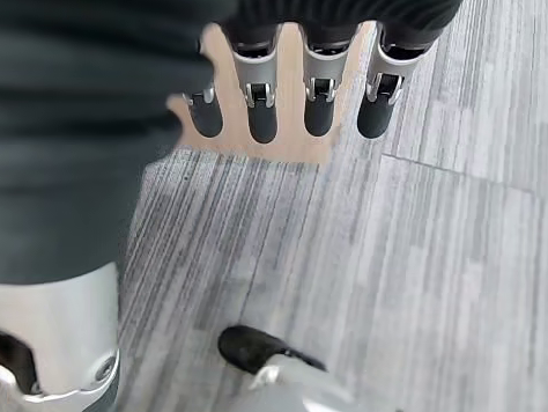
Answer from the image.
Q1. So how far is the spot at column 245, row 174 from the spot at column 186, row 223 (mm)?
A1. 145 millimetres

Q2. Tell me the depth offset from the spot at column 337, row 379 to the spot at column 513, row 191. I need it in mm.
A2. 152 millimetres

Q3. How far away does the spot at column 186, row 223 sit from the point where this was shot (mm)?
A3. 646 millimetres

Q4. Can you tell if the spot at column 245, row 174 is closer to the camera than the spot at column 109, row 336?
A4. no

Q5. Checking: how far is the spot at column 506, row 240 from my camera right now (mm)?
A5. 702 millimetres

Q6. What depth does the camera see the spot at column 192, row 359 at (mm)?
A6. 573 millimetres

